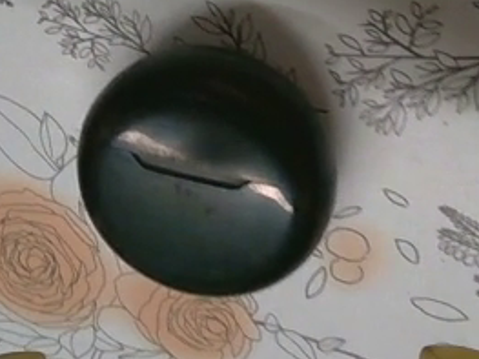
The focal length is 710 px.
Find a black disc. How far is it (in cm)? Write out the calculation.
Pixel: (206, 161)
Edges: (79, 171), (334, 171)
Size in the image = 334 − 79 = 255 px
Real size ≈ 4.7 cm
Distance from the camera = focal length × real size / size in the image = 710 × 4.7 / 255 = 13.1 cm
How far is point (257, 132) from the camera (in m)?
0.121
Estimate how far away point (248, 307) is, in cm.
15.8
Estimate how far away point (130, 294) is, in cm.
16.5
